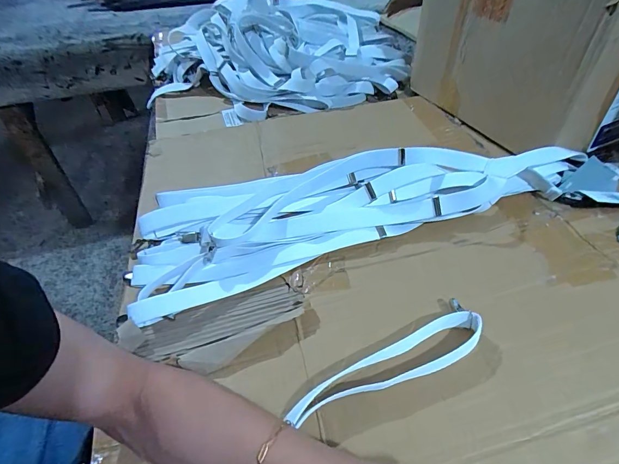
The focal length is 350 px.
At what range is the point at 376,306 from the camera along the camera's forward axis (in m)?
0.402

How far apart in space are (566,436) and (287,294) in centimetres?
29.4

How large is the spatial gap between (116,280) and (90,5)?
1.146 metres

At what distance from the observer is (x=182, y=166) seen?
2.229ft

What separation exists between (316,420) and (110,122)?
256.2 centimetres

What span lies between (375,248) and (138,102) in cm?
223.9

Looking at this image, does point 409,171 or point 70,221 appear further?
point 70,221

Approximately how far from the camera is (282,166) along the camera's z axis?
1.941ft

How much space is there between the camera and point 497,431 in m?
0.303

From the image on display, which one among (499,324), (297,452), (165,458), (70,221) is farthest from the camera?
(70,221)

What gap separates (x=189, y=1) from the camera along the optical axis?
1.429 m

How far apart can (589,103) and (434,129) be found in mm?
237

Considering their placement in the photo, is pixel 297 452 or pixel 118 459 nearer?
pixel 297 452

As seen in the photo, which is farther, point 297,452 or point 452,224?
point 452,224

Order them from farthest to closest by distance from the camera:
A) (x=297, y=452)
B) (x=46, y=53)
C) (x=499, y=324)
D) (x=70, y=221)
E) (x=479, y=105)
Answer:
(x=70, y=221), (x=46, y=53), (x=479, y=105), (x=499, y=324), (x=297, y=452)

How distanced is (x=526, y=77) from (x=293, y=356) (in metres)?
0.531

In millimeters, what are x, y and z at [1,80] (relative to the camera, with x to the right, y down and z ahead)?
(-989, -488, 1151)

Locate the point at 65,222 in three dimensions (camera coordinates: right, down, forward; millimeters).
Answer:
(-1084, -44, 1592)

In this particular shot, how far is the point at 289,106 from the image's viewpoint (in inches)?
29.56

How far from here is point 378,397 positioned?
0.332 m

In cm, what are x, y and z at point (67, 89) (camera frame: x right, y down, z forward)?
(-82.0, -48.6, 120.9)

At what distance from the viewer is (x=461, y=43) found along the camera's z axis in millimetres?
614

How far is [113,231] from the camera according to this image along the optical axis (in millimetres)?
1627
